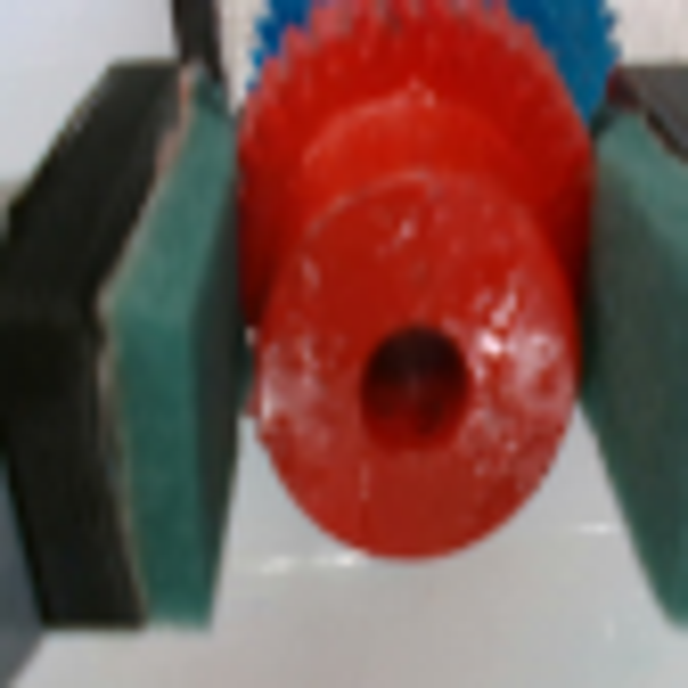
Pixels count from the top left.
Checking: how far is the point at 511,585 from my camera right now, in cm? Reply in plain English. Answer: The point at 511,585 sits about 31.6 cm away.
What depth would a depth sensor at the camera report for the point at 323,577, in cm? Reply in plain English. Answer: 31.2 cm from the camera.
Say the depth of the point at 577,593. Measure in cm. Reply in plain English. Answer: Its depth is about 31.9 cm.
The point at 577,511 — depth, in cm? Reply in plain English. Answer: Roughly 30.4 cm from the viewpoint.
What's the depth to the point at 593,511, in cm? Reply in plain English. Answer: I'd estimate 30.5 cm.
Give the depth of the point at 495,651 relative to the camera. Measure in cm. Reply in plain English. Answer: That's 33.3 cm.
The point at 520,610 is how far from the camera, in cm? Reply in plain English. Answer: 32.2 cm from the camera.
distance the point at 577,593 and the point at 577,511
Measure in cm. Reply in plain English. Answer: About 5.6 cm, straight-line.
